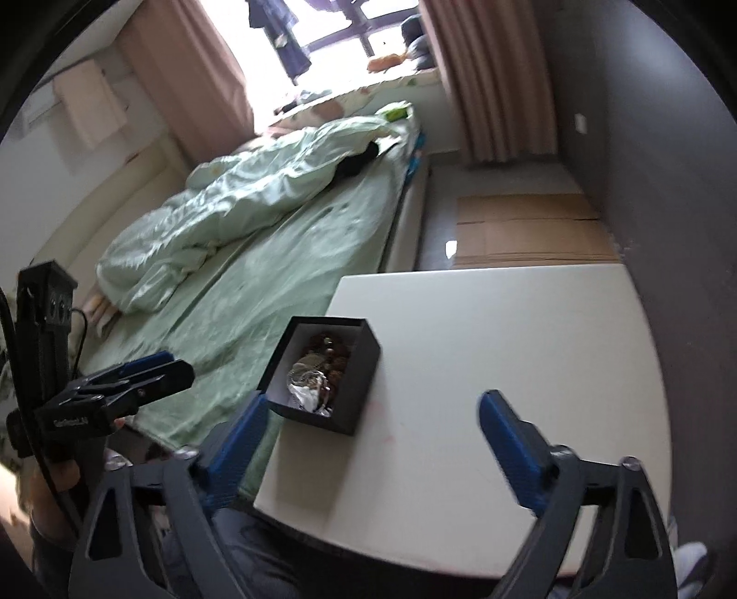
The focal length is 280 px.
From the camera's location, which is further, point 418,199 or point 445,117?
point 445,117

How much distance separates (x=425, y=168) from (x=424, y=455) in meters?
1.41

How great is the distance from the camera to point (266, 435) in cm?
32.2

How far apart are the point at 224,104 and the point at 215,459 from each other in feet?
6.92

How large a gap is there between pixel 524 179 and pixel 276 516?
5.453ft

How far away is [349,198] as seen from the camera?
0.66m

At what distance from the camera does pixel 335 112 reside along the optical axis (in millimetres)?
1435

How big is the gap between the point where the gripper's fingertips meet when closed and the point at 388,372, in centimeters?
19.4

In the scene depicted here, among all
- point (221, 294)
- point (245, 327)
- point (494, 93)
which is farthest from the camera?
point (494, 93)

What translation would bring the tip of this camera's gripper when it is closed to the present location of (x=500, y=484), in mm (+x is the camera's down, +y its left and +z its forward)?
(111, -113, 71)

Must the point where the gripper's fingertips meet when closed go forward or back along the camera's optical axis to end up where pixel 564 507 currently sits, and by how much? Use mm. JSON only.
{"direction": "back", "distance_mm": 84}

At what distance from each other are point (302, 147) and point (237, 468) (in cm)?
128.5

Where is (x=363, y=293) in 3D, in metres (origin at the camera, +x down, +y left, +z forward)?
(-0.036, 0.012, 0.417)

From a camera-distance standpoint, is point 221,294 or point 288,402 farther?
point 221,294

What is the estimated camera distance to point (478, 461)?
22.3cm

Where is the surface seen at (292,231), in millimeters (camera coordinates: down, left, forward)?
(-209, 192, 648)

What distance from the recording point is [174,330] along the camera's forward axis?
22.45 inches

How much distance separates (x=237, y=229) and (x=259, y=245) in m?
0.14

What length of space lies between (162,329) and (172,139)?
7.054ft

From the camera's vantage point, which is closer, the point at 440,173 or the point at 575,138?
the point at 575,138

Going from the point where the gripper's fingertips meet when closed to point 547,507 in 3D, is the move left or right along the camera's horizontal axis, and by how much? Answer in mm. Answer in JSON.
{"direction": "right", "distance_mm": 42}

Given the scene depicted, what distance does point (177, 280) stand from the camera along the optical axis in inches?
29.73

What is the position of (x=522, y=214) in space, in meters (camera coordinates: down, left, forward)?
(-0.458, -0.665, 1.071)

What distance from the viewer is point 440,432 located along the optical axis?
0.26 metres

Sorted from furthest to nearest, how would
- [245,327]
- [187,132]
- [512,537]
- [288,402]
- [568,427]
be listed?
[187,132] → [245,327] → [288,402] → [568,427] → [512,537]

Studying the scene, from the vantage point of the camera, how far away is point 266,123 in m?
1.60

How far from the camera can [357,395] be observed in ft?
0.95
